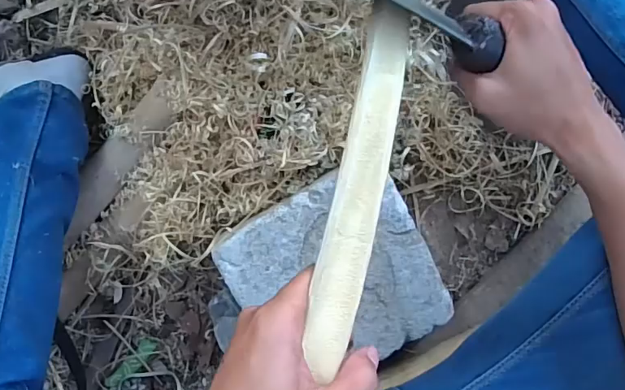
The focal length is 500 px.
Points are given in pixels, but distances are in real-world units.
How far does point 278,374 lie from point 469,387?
21.9 cm

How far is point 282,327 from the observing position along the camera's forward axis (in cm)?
24.4

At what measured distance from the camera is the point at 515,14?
11.13 inches

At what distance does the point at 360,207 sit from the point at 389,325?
0.880 ft

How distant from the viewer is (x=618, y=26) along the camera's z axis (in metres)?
0.40

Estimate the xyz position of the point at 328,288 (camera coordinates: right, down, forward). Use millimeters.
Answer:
(9, 50, 266)

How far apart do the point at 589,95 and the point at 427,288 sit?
274mm

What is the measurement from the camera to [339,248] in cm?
26.8

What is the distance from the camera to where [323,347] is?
0.26 meters

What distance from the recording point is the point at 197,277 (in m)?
0.57

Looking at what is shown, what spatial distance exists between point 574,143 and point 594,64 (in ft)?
0.74

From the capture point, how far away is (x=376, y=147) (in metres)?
0.28

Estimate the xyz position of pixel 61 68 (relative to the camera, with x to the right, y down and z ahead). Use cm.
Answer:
(-26.7, -14.5, 48.4)

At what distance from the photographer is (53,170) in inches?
17.04

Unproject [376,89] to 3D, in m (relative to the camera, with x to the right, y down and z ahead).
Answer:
(0.037, -0.060, 0.279)

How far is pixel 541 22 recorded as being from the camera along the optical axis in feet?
0.92
